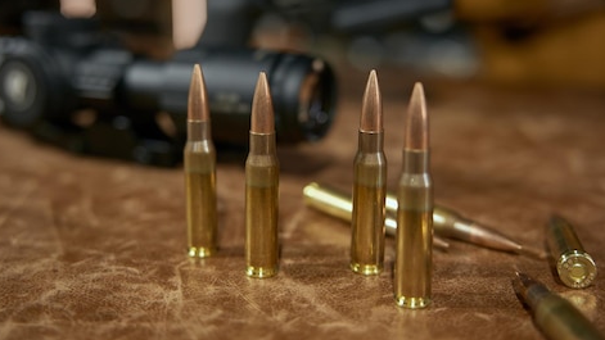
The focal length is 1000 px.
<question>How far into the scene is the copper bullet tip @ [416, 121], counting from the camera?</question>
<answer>Approx. 0.332 m.</answer>
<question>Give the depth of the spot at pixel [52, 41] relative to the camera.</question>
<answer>Approx. 0.512 m.</answer>
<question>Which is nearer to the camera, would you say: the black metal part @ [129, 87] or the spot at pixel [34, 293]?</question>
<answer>The spot at pixel [34, 293].</answer>
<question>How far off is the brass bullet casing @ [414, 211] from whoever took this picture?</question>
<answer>Approx. 0.333 m.</answer>
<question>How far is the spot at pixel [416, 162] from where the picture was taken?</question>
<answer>Approx. 0.335 m.</answer>
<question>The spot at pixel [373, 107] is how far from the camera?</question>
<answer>Approx. 0.361 m.</answer>
